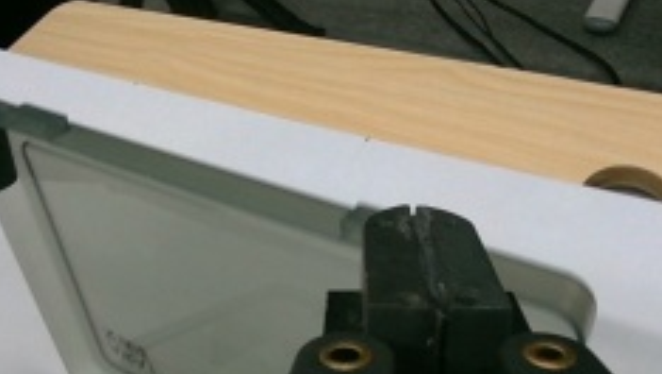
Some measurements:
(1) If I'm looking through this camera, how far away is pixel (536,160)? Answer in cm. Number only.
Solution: 35.4
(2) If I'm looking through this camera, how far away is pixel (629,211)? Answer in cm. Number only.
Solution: 29.1
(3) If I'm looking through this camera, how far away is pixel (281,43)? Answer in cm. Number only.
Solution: 48.7
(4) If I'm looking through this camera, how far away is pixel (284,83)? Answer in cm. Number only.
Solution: 45.7
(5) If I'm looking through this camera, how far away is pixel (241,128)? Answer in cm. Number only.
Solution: 40.6
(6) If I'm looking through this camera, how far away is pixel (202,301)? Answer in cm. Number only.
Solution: 19.8
